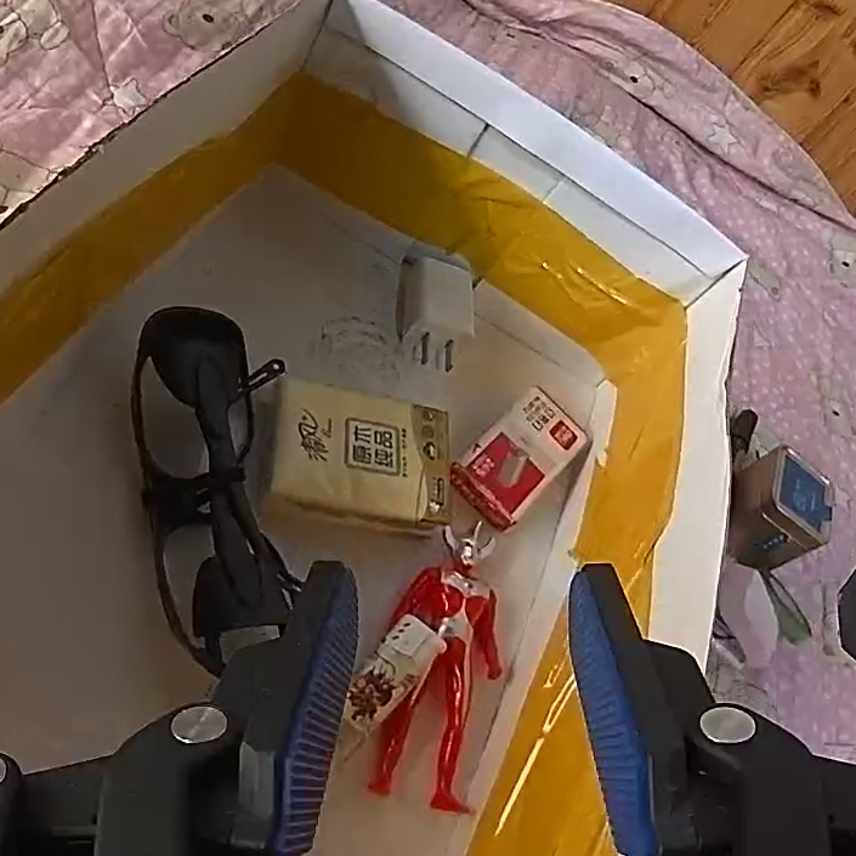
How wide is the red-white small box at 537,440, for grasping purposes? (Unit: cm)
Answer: Just about 3.6 centimetres.
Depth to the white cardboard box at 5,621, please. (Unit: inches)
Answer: Roughly 8.4 inches.
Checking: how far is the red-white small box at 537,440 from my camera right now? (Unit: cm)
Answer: Maybe 34.8 centimetres.
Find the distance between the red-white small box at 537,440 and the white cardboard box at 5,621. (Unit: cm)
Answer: Looks like 24.1 centimetres.
